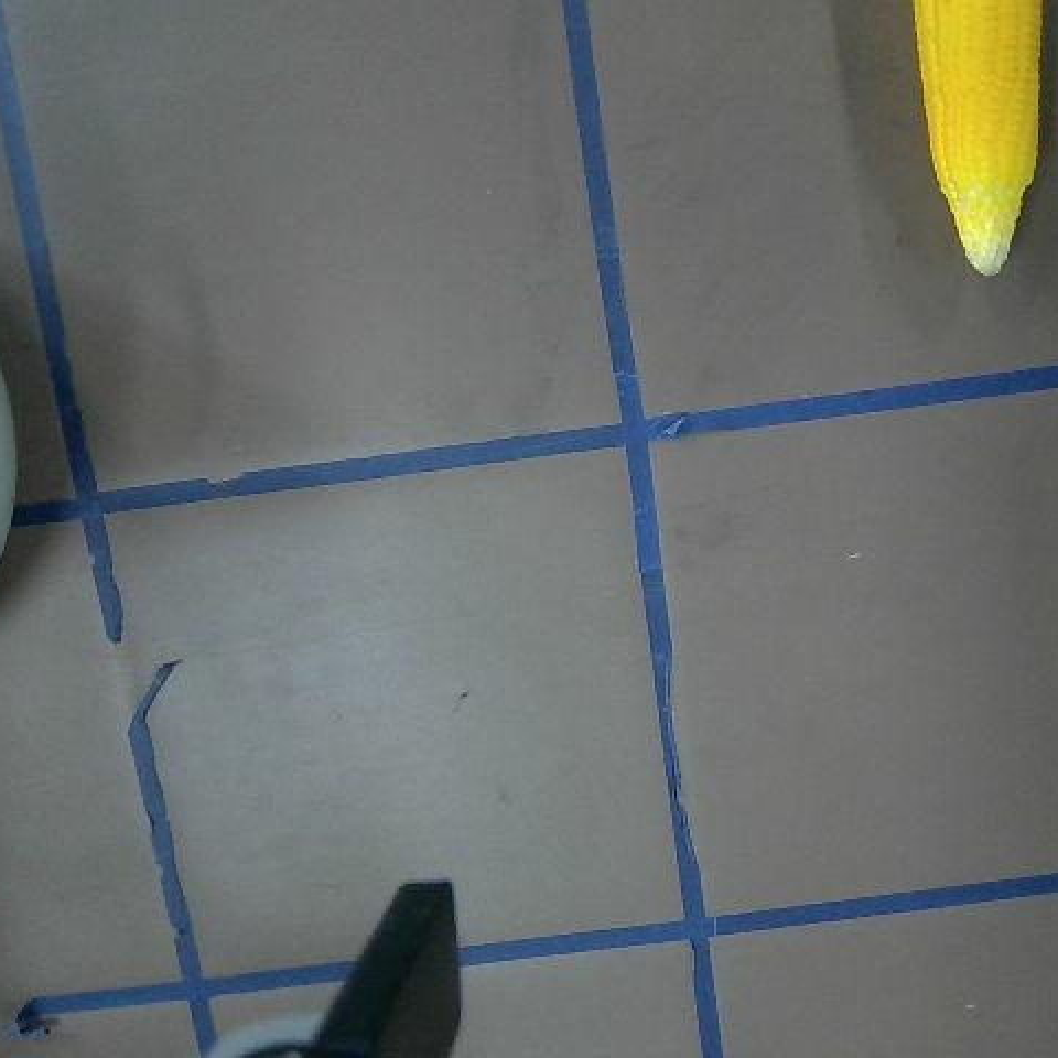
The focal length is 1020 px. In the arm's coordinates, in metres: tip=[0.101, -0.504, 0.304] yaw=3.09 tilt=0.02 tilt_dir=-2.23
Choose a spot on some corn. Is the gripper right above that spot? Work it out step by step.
Corn: pixel (984, 111)
Spot straight below the gripper: (710, 602)
Offset right in the picture ≈ 0.107 m
Offset up in the picture ≈ 0.195 m
Picture right, in the arm's axes = (cos(yaw), sin(yaw)) = (cos(3.09), sin(3.09)) = (-0.999, 0.052)
Picture up, in the arm's axes = (-sin(yaw), cos(yaw)) = (-0.052, -0.999)
Move = offset right * picture right + offset up * picture up = 0.107 * (-0.999, 0.052) + 0.195 * (-0.052, -0.999) = (-0.117, -0.189) m
New position = tip + move = (0.101, -0.504) + (-0.117, -0.189) = (-0.016, -0.693) m
Distance to move = sqrt((-0.117)^2 + (-0.189)^2) = 0.222 m
Lined up (within 0.02 m)? 0.222 >= 0.02, so no
